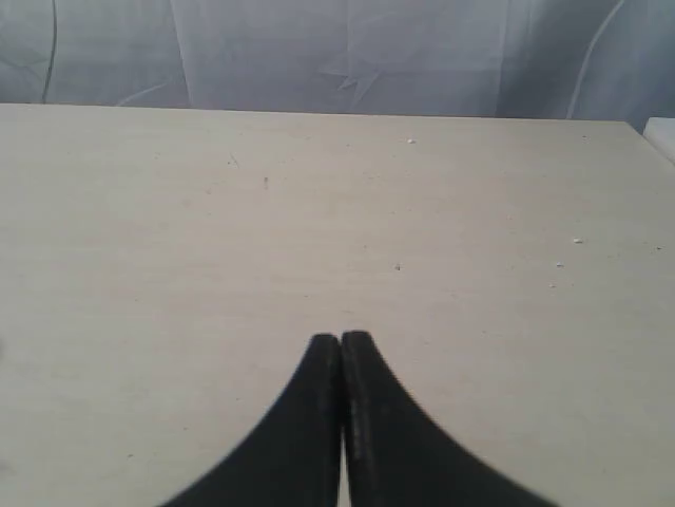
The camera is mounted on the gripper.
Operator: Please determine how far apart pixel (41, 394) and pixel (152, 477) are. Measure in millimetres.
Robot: 96
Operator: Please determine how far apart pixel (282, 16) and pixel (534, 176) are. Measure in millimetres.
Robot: 430
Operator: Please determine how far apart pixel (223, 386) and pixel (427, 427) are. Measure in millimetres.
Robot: 268
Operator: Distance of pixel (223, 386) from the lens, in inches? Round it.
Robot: 13
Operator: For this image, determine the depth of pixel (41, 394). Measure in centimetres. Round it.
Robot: 32
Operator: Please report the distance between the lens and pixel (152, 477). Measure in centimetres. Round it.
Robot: 28
